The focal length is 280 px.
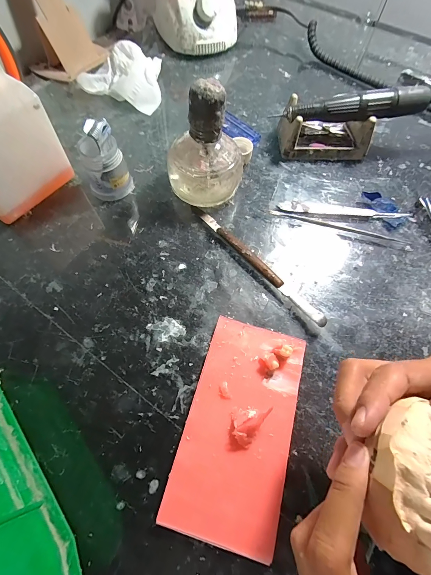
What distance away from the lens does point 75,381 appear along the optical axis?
0.732ft

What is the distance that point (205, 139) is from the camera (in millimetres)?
253

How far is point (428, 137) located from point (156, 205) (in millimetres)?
356

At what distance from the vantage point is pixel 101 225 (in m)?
0.289

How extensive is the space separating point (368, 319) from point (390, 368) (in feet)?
0.370

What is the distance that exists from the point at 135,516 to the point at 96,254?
0.212 meters

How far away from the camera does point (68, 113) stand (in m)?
0.367

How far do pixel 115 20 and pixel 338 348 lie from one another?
580 millimetres

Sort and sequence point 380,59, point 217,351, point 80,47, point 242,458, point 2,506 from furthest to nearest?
point 380,59
point 80,47
point 217,351
point 242,458
point 2,506

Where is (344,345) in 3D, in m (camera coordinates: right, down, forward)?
(0.110, 0.050, 0.241)

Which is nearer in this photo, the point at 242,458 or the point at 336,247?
the point at 242,458

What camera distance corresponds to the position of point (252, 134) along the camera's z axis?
34.1 centimetres

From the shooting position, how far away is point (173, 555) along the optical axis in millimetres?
179

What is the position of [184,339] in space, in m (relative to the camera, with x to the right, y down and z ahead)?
(-0.026, 0.044, 0.238)

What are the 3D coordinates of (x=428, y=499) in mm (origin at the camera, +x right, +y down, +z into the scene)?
(81, 81, 108)

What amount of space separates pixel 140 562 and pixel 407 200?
1.303 ft

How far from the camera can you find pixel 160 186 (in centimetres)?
31.4

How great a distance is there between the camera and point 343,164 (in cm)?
33.5

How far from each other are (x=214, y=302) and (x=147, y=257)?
81 millimetres

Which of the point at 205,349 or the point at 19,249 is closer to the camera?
the point at 205,349

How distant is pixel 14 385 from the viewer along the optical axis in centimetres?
21.9

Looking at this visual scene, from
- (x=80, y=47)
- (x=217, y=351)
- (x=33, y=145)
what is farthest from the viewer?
(x=80, y=47)
